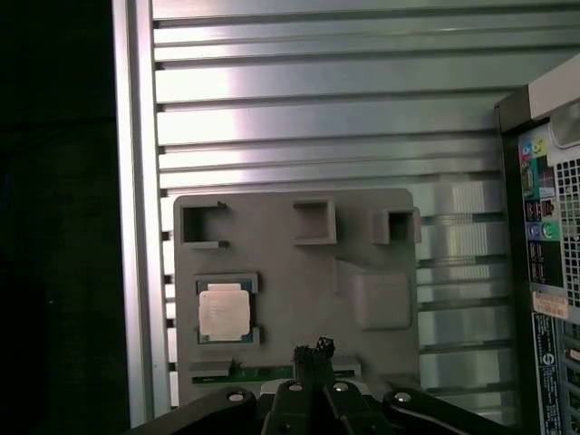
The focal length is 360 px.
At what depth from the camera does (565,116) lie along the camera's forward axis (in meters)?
0.27

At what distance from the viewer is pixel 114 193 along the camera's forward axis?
3.816 ft

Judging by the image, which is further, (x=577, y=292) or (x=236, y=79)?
(x=236, y=79)

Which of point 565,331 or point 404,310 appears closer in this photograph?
point 404,310

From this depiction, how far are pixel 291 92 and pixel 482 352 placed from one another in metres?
0.30

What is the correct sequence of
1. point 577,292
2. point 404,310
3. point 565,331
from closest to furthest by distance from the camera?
point 404,310
point 577,292
point 565,331

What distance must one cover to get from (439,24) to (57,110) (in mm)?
1236

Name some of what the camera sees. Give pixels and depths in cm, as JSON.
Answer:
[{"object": "cpu", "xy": [224, 313], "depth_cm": 30.7}]

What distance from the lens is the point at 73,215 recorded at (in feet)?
3.81

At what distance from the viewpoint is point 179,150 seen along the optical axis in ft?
1.10

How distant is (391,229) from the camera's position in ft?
1.04

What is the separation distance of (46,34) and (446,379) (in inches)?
57.90

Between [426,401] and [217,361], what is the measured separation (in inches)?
9.47

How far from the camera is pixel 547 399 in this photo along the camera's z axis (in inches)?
12.39

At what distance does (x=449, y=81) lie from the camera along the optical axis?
0.34m

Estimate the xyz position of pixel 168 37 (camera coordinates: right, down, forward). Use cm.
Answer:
(-11.4, -17.5, 33.6)

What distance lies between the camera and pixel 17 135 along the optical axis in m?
1.11

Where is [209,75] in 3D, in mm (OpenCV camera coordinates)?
(-74, -138, 335)
